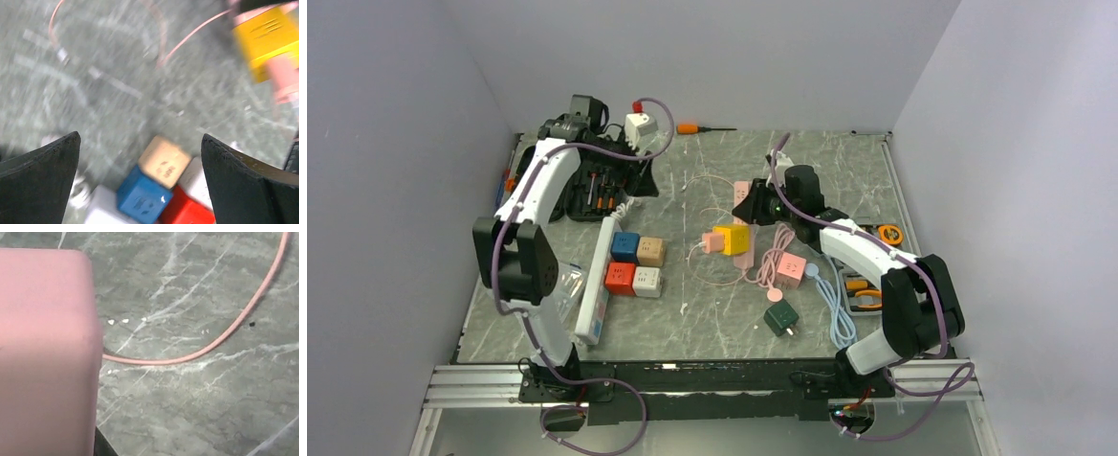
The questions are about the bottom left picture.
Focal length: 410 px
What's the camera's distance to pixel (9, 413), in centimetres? Approximately 7.8 cm.
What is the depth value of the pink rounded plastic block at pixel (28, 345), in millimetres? Somewhere near 71 mm.
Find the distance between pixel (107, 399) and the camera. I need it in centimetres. The depth is 28.3 cm.
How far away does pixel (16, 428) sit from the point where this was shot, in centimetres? It's roughly 8.1 cm from the lens.
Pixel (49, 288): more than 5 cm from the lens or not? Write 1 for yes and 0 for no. 1
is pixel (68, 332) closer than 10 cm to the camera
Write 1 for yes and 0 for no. 1
